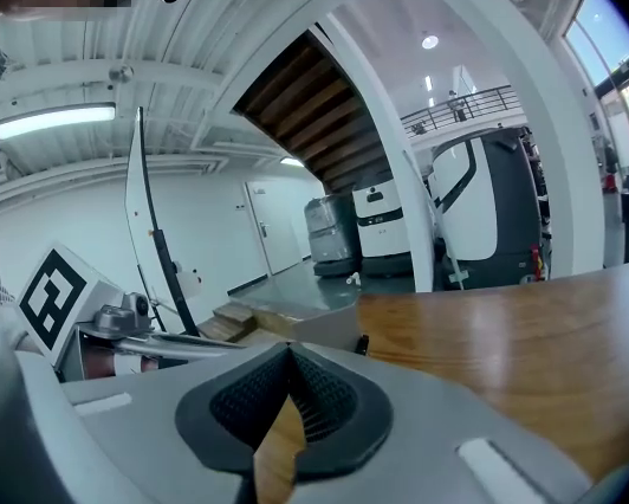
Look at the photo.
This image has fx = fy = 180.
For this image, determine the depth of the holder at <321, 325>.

0.203 m.

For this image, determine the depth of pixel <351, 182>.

2.623 m.

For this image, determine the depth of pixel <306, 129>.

1.982 m.

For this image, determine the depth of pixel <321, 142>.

2.133 m.

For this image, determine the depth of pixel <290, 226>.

3.667 m.

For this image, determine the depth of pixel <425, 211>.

1.116 m.

